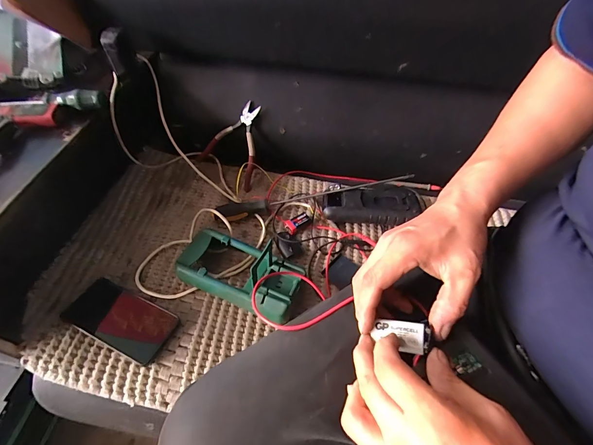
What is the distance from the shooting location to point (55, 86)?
562 millimetres

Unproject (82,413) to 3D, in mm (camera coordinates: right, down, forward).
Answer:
(-312, 280, 454)

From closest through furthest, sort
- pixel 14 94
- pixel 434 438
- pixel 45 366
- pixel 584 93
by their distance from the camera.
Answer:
pixel 434 438 < pixel 584 93 < pixel 45 366 < pixel 14 94

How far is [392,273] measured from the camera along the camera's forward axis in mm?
271

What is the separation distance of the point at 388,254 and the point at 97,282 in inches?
19.02

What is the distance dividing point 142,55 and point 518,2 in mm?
756

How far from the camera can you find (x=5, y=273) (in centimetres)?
46.1

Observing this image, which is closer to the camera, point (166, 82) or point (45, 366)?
point (45, 366)

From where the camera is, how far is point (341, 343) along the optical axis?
306 millimetres

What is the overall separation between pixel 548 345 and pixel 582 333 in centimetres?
2.7

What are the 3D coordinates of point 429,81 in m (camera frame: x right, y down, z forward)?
(0.261, -0.277, 0.610)

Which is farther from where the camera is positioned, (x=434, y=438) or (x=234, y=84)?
(x=234, y=84)

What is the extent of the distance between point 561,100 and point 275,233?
1.455 feet

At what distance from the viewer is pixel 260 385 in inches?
11.10

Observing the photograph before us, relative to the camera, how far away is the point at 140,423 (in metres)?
0.448

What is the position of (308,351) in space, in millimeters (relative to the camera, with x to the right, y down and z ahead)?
(12, 125, 301)

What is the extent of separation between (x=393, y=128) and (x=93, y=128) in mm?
564

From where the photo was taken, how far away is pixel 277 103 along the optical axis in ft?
2.082

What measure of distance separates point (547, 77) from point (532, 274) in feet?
0.720

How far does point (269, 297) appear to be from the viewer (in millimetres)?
458

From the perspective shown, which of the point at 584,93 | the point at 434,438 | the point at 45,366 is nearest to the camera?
the point at 434,438

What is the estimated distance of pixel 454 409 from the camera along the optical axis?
7.68 inches

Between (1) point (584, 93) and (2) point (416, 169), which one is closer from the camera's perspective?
(1) point (584, 93)
